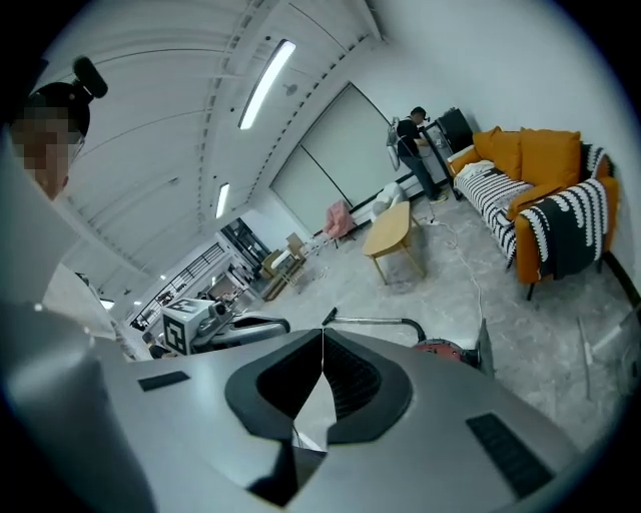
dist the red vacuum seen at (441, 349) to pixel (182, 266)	8.4 m
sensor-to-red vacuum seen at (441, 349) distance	0.4 m
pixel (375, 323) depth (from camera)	1.2 m
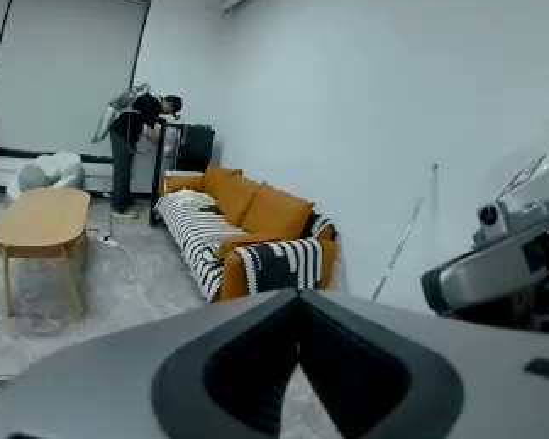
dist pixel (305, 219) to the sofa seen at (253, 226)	0.4 m
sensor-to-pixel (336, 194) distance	1.6 m
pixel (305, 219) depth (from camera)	1.5 m
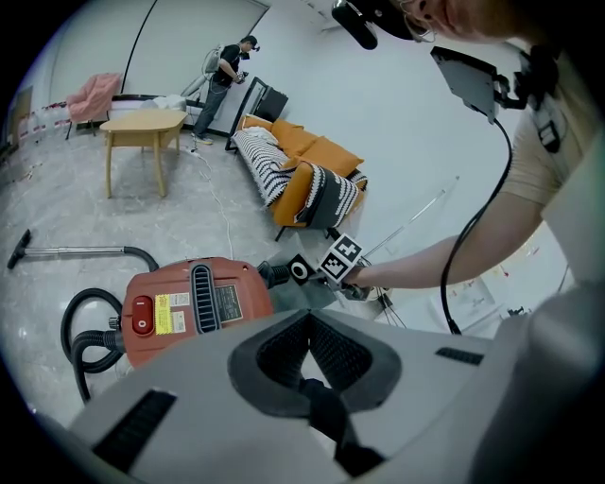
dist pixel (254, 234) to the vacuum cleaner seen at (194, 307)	0.8 m
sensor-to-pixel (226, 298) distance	0.2 m
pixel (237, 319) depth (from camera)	0.2 m
